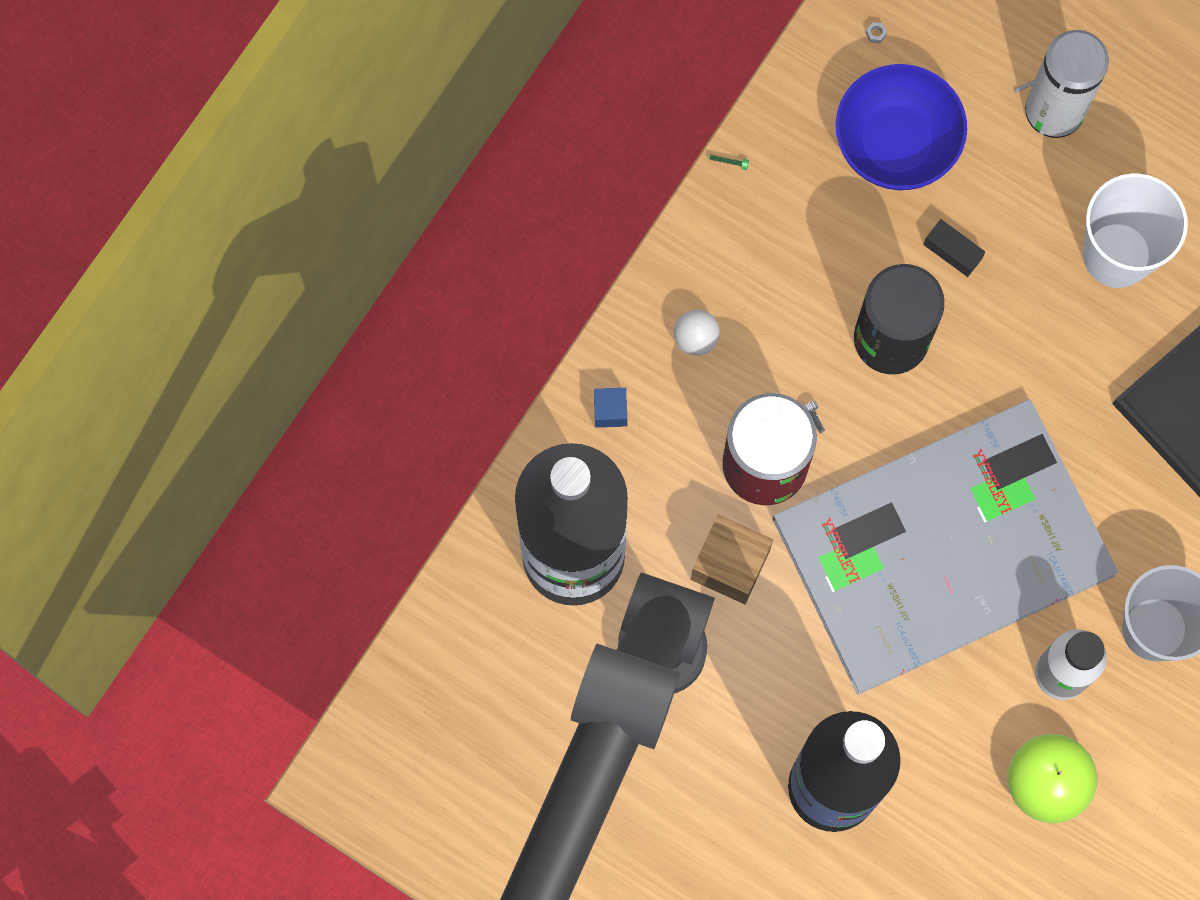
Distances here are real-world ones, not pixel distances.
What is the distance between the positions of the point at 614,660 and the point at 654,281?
611 millimetres

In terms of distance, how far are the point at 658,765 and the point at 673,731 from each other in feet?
0.10

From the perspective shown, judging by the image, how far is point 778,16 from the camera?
3.33m

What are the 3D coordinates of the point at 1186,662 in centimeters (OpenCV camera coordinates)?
(49.8, 18.0, 250.3)

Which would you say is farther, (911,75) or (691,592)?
(911,75)

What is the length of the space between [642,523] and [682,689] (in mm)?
149

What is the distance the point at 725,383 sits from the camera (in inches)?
100.68

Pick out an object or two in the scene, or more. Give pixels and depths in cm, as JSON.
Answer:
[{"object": "can", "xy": [1066, 83], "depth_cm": 248.0}, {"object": "bottle", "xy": [843, 771], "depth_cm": 224.9}]

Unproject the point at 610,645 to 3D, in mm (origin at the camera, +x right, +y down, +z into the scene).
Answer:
(9, 166, 2506)

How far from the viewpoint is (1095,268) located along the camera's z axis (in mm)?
2543

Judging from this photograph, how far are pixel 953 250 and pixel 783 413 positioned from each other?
0.24 meters

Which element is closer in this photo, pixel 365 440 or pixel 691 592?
pixel 691 592

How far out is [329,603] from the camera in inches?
125.26

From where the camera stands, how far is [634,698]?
2.03 metres

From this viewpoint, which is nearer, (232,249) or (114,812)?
(232,249)

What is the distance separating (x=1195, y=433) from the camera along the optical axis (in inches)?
100.18

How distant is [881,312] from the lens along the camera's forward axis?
2.44 m

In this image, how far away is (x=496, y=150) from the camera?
3297mm
